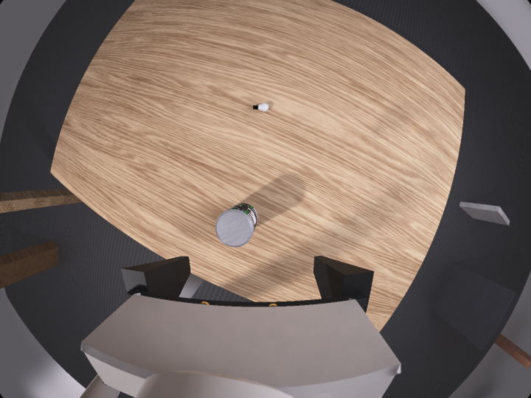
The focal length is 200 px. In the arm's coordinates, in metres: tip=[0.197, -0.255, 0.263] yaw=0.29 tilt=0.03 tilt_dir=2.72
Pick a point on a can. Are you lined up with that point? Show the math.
Can: pixel (237, 225)
Spot straight below the gripper: (263, 215)
Gap right in the image ≈ -0.040 m
Gap up in the image ≈ 0.003 m
Image right, in the arm's axes = (cos(yaw), sin(yaw)) = (cos(0.29), sin(0.29)) = (0.958, 0.286)
Image up, in the arm's axes = (-sin(yaw), cos(yaw)) = (-0.286, 0.958)
Move = gap right × image right + gap up × image up = -0.040 × (0.958, 0.286) + 0.003 × (-0.286, 0.958) = (-0.039, -0.009) m
New position = tip + move = (0.197, -0.255) + (-0.039, -0.009) = (0.158, -0.264) m
Length of the move = √((-0.039)² + (-0.009)²) = 0.040 m
Lined up (within 0.02 m)? 0.040 ≥ 0.02, so no
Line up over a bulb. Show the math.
Bulb: pixel (261, 107)
Spot straight below the gripper: (263, 215)
Gap right in the image ≈ -0.001 m
Gap up in the image ≈ 0.241 m
Image right, in the arm's axes = (cos(yaw), sin(yaw)) = (cos(0.29), sin(0.29)) = (0.958, 0.286)
Image up, in the arm's axes = (-sin(yaw), cos(yaw)) = (-0.286, 0.958)
Move = gap right × image right + gap up × image up = -0.001 × (0.958, 0.286) + 0.241 × (-0.286, 0.958) = (-0.070, 0.231) m
New position = tip + move = (0.197, -0.255) + (-0.070, 0.231) = (0.127, -0.024) m
Length of the move = √((-0.070)² + 0.231²) = 0.241 m
Lined up before moving (within 0.02 m)? 0.241 ≥ 0.02, so no
